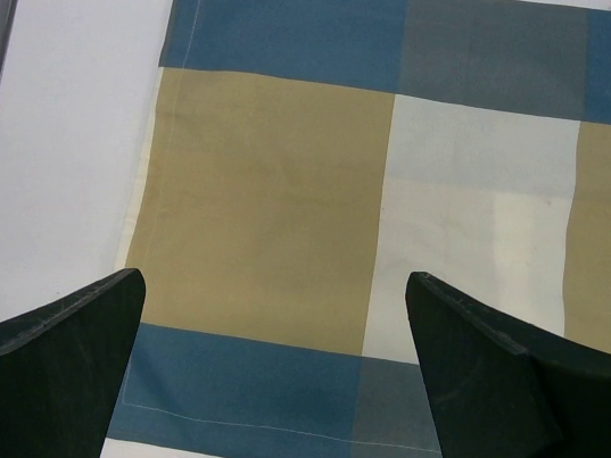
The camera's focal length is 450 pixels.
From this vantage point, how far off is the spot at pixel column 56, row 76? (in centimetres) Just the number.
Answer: 34
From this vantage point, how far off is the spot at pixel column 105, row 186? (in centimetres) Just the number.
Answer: 33
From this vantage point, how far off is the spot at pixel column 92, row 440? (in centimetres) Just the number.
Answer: 11
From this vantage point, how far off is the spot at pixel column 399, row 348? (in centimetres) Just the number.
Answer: 31
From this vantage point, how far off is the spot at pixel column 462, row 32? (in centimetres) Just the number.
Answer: 34
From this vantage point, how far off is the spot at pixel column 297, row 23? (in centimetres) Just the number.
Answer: 34
